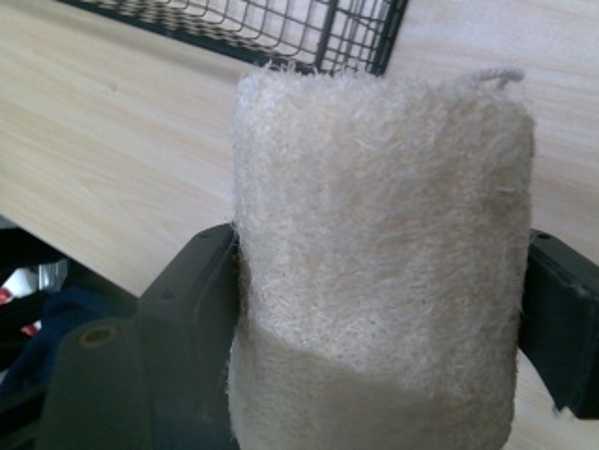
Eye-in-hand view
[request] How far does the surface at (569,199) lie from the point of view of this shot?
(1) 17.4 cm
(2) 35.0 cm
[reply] (1) 17.4 cm
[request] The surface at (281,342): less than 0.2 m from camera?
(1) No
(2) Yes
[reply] (2) Yes
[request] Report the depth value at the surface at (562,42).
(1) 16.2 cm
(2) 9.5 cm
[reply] (1) 16.2 cm
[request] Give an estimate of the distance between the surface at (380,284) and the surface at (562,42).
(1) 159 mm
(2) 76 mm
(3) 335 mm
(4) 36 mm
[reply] (1) 159 mm
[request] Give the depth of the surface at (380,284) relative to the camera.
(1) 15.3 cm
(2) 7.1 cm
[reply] (2) 7.1 cm
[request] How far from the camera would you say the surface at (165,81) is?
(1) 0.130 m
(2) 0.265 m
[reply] (2) 0.265 m
